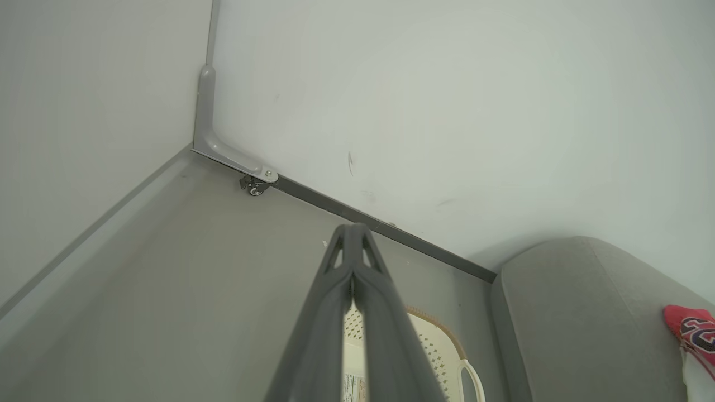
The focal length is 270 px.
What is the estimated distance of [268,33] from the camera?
0.486 metres

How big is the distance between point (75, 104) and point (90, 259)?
288 millimetres

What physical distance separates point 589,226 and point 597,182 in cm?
14.3

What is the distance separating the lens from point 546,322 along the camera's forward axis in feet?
1.811

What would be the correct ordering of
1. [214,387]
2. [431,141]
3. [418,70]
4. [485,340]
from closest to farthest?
[214,387] → [418,70] → [431,141] → [485,340]

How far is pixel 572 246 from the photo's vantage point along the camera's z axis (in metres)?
0.599

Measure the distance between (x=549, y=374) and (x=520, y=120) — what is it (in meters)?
0.497

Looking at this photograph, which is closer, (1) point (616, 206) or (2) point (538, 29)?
(2) point (538, 29)

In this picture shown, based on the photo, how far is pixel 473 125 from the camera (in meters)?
0.545

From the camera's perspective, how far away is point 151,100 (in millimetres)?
407

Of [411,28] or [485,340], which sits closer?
[411,28]

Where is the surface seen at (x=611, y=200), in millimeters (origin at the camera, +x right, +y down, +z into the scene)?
(581, 11, 599)

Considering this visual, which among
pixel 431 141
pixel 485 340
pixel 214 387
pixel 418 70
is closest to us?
pixel 214 387

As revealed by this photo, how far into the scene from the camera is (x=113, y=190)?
0.414 metres

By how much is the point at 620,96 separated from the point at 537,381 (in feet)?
1.855

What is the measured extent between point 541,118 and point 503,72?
0.125 meters

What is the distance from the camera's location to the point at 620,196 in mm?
588

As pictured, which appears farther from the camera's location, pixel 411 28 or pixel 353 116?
pixel 353 116

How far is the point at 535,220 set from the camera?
67.4 cm

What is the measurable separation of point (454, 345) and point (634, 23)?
60.5 cm

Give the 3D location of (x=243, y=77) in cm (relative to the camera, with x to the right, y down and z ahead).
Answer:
(-23.8, -24.2, 54.7)

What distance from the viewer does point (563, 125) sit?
514 millimetres

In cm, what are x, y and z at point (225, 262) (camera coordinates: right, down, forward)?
(-26.6, 13.4, 53.4)
